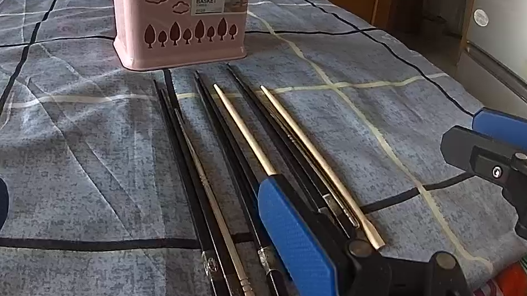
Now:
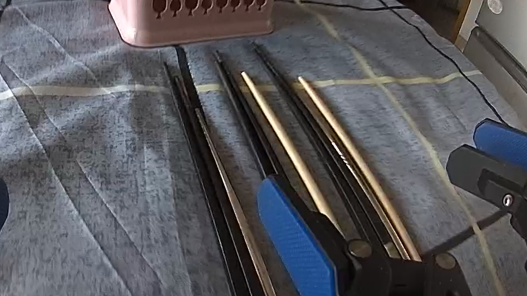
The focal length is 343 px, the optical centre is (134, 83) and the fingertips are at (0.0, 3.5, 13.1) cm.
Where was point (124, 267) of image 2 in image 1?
[115, 202]
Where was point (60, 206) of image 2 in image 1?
[73, 168]
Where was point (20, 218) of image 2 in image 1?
[43, 176]
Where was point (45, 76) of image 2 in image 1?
[63, 89]
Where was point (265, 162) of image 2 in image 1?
[226, 142]
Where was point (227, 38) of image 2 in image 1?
[206, 62]
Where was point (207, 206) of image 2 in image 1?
[178, 168]
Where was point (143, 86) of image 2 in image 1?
[136, 95]
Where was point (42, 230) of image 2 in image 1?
[59, 182]
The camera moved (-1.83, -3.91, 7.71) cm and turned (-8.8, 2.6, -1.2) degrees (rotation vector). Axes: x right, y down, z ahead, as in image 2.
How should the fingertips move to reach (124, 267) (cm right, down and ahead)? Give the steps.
In image 1: (115, 202)
Lens distortion: too large to triangulate
Estimated depth ≈ 13.6 cm
Right of the camera ≈ -0.5 cm
Down from the camera ≈ 8.1 cm
Offset = (right, down, depth) − fingertips = (-0.5, 8.1, 13.6) − (0.0, 3.5, 13.1) = (-0.5, 4.6, 0.5) cm
Between the fingers? no
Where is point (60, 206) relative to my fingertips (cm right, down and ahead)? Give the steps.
In image 1: (73, 168)
Lens distortion: small
Without the rotation = (73, 168) rotated by (8.8, -2.6, 1.2) degrees = (57, 113)
Parallax in y = 113 − 206 = -93 px
Pixels from centre = 113 − 83 = 30 px
Depth = (focal length × move down − pixels from centre × move ahead) / parallax = (343 × (-3.91) − 30 × 7.71) / (-93) = (-1341.13 − 231.3) / (-93) = -1572.43 / (-93) = 16.9 cm
Right of the camera ≈ -3.9 cm
Down from the camera ≈ 6.5 cm
Offset = (right, down, depth) − fingertips = (-3.9, 6.5, 16.9) − (0.0, 3.5, 13.1) = (-3.9, 3.0, 3.8) cm
Between the fingers? no
